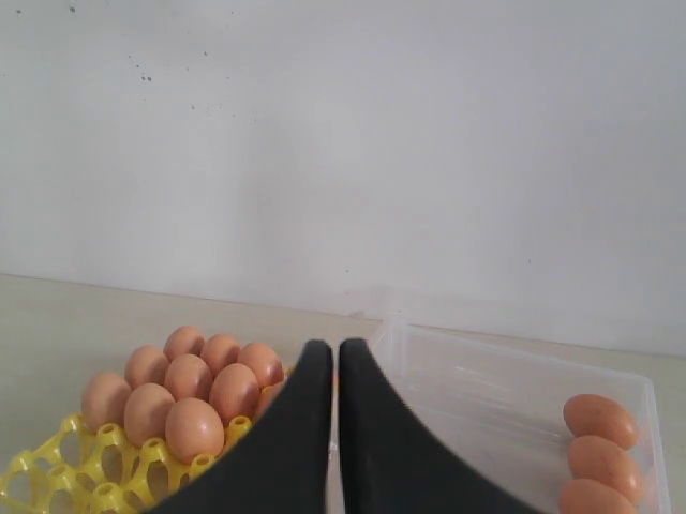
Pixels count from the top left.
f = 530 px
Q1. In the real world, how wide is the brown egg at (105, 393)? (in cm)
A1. 3.8 cm

